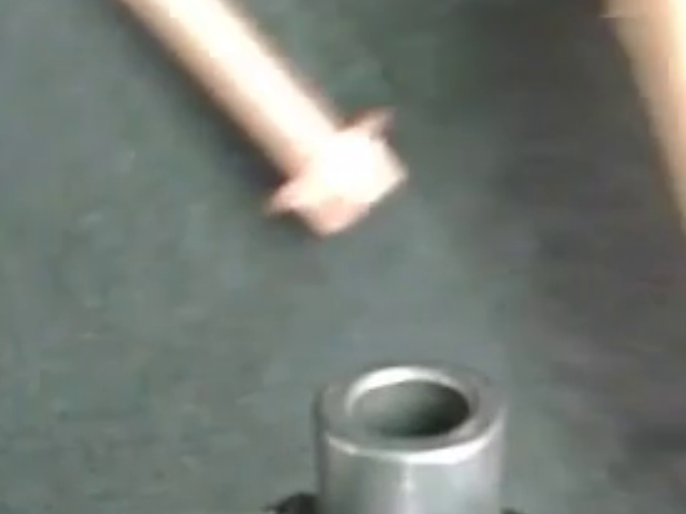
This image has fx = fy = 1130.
distance from camera to the spot at column 487, row 285: 17.9 centimeters.
depth to the spot at column 113, row 83: 17.7 centimeters.
range to the spot at column 303, row 218: 17.9 centimeters.
depth of the spot at column 96, row 325: 18.4 centimeters.
sensor-to-spot at column 425, row 258 distance: 17.9 centimeters.
the spot at column 447, row 318 camera range: 18.1 centimeters.
